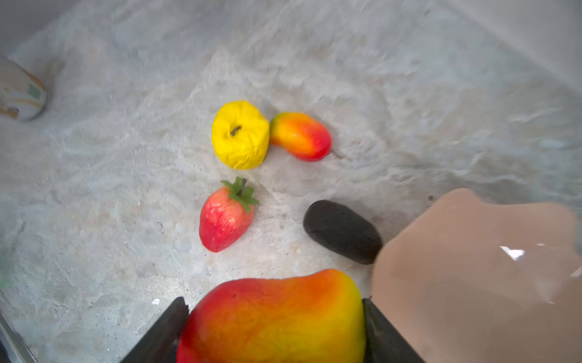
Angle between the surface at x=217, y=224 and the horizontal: 29 degrees
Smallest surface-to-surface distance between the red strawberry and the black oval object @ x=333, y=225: 56 millimetres
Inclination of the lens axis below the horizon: 76 degrees
